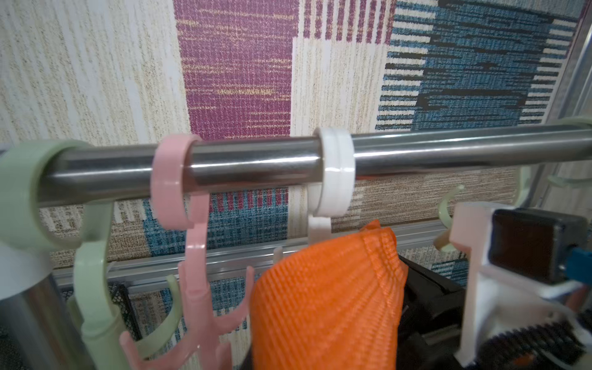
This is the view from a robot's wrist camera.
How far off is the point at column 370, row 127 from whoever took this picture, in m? Approx. 0.324 meters
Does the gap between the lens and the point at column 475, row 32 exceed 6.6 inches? Yep
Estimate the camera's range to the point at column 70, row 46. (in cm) Approx. 20.1 centimeters
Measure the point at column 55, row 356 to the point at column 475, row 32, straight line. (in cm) Approx. 54.2 centimeters
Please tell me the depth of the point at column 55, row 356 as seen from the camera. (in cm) Approx. 9.9 centimeters
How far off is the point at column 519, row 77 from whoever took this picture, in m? Approx. 0.373 meters
